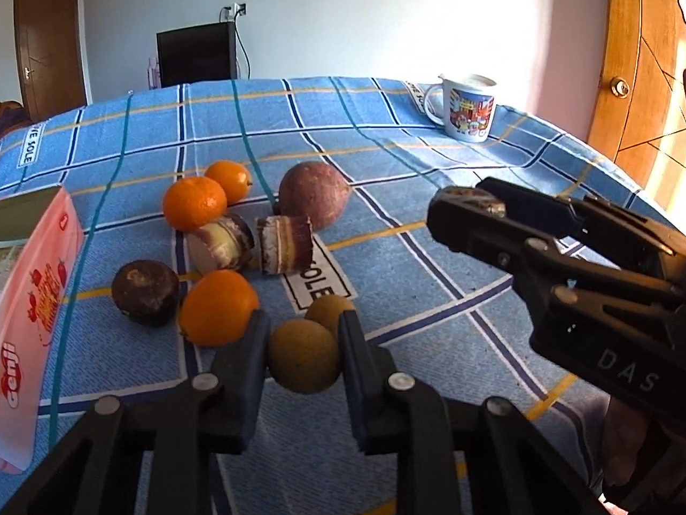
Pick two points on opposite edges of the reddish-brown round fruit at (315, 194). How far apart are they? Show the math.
Physical span: about 4.6 cm
Edge pixels: (282, 178), (343, 209)
Span in pixels = sqrt((343 - 282)^2 + (209 - 178)^2) = 68 px
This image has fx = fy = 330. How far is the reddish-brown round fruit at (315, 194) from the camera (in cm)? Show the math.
Distance = focal length * physical span / span in pixels = 330 * 4.6 / 68 = 22.3 cm
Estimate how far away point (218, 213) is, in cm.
22.4
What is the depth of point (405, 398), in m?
0.070
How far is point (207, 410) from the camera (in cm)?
7.1
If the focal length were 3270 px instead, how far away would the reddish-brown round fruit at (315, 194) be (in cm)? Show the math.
Distance = focal length * physical span / span in pixels = 3270 * 4.6 / 68 = 221.2 cm
